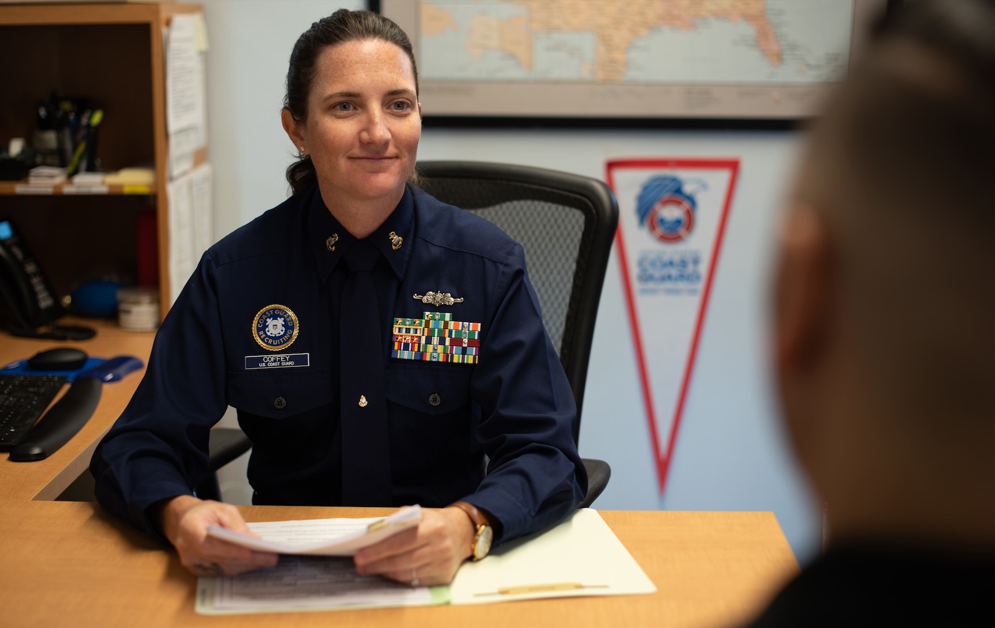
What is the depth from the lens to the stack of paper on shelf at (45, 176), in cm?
209.0
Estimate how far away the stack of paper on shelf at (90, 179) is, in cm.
207.0
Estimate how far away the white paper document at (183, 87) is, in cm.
212.5
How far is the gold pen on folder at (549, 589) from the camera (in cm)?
102.0
